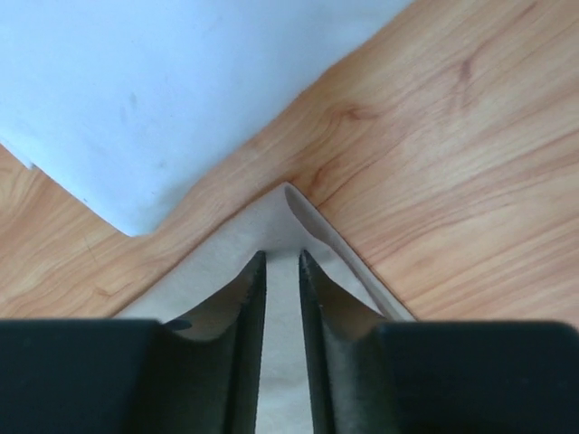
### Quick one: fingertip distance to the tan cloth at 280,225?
0.017 m

